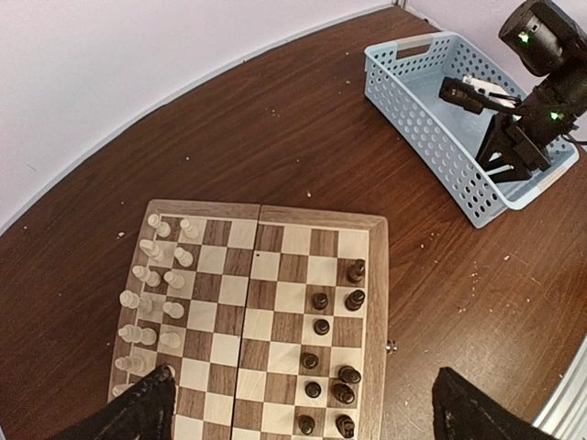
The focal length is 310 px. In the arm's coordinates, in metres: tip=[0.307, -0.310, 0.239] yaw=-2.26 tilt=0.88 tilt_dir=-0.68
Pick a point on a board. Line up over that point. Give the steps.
Board: pixel (263, 258)
Going straight down, the gripper lands at: (308, 375)
Gap right in the image ≈ -0.047 m
Gap up in the image ≈ 0.118 m
Image right, in the arm's axes = (cos(yaw), sin(yaw)) = (cos(-2.26), sin(-2.26)) = (-0.636, -0.772)
Image up, in the arm's axes = (-sin(yaw), cos(yaw)) = (0.772, -0.636)
Move = gap right * image right + gap up * image up = -0.047 * (-0.636, -0.772) + 0.118 * (0.772, -0.636) = (0.121, -0.039) m
New position = tip + move = (0.307, -0.310) + (0.121, -0.039) = (0.428, -0.349) m
Distance to move = sqrt(0.121^2 + (-0.039)^2) = 0.127 m
Lined up already (within 0.02 m)? 0.127 >= 0.02, so no
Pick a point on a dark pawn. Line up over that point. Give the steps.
Dark pawn: pixel (355, 298)
Going straight down, the gripper lands at: (308, 375)
Gap right in the image ≈ 0.042 m
Gap up in the image ≈ 0.070 m
Image right, in the arm's axes = (cos(yaw), sin(yaw)) = (cos(-2.26), sin(-2.26)) = (-0.636, -0.772)
Image up, in the arm's axes = (-sin(yaw), cos(yaw)) = (0.772, -0.636)
Move = gap right * image right + gap up * image up = 0.042 * (-0.636, -0.772) + 0.070 * (0.772, -0.636) = (0.027, -0.077) m
New position = tip + move = (0.307, -0.310) + (0.027, -0.077) = (0.334, -0.387) m
Distance to move = sqrt(0.027^2 + (-0.077)^2) = 0.082 m
Lined up already (within 0.02 m)? 0.082 >= 0.02, so no
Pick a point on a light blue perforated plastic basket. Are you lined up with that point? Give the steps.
Light blue perforated plastic basket: pixel (445, 133)
Going straight down, the gripper lands at: (308, 375)
Gap right in the image ≈ 0.159 m
Gap up in the image ≈ 0.246 m
Image right, in the arm's axes = (cos(yaw), sin(yaw)) = (cos(-2.26), sin(-2.26)) = (-0.636, -0.772)
Image up, in the arm's axes = (-sin(yaw), cos(yaw)) = (0.772, -0.636)
Move = gap right * image right + gap up * image up = 0.159 * (-0.636, -0.772) + 0.246 * (0.772, -0.636) = (0.089, -0.279) m
New position = tip + move = (0.307, -0.310) + (0.089, -0.279) = (0.396, -0.589) m
Distance to move = sqrt(0.089^2 + (-0.279)^2) = 0.293 m
Lined up (within 0.02 m)? 0.293 >= 0.02, so no
